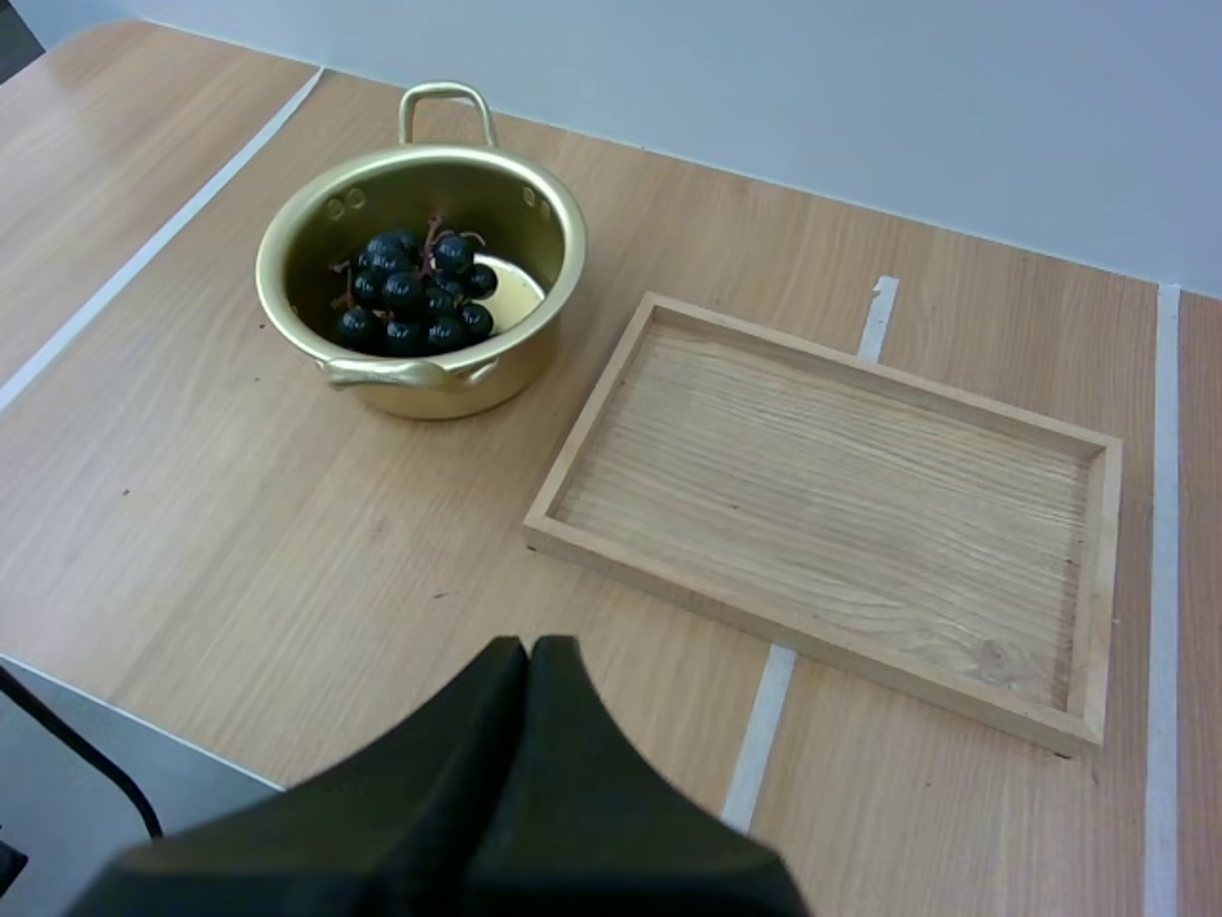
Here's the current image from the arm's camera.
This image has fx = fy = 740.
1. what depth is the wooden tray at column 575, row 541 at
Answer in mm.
346
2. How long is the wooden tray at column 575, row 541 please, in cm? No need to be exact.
26
